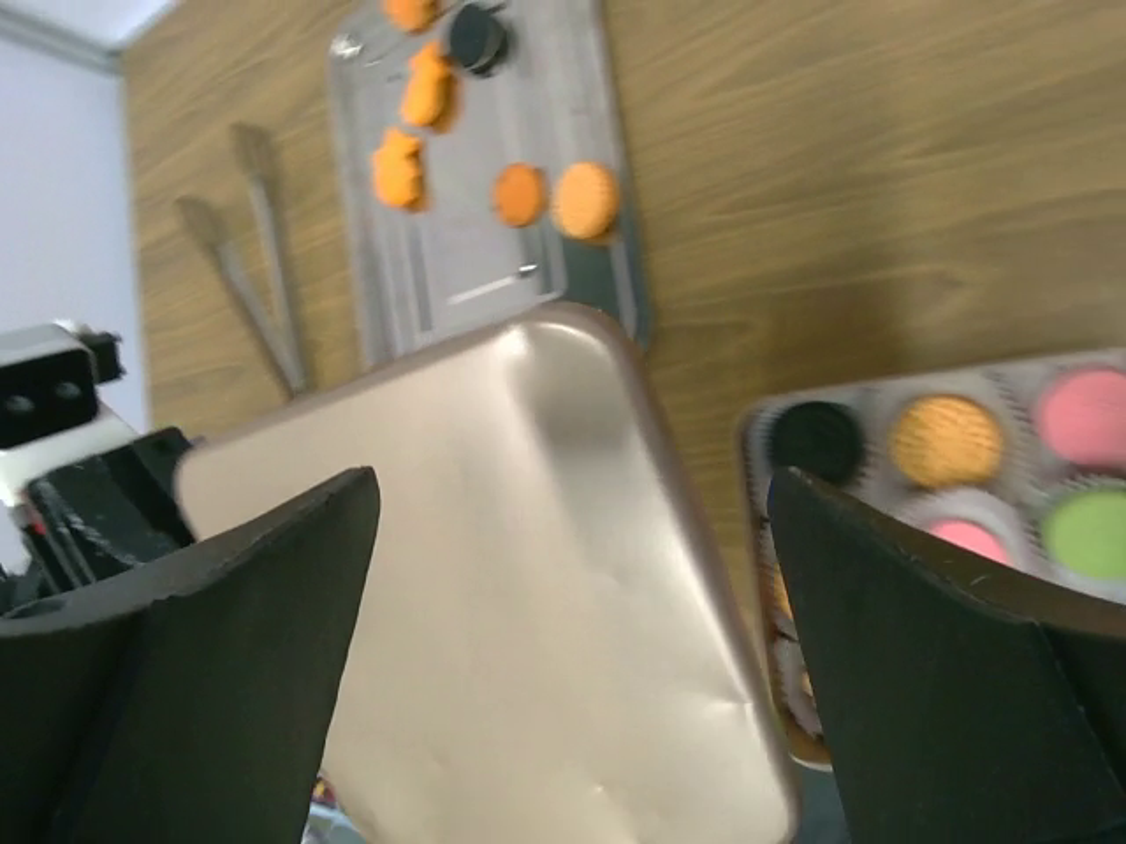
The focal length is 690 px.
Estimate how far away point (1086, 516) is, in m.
0.30
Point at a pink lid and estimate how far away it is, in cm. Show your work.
Location: (1081, 414)
Edge pixels: (1081, 371), (1081, 465)
Apparent size = 465 - 371 = 94 px
Real size ~ 4.2 cm
Distance = focal length * real size / apparent size = 690 * 4.2 / 94 = 30.8 cm
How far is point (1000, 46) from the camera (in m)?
0.34
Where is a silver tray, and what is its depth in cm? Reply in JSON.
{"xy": [444, 271], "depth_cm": 53.6}
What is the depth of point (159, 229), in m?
0.78
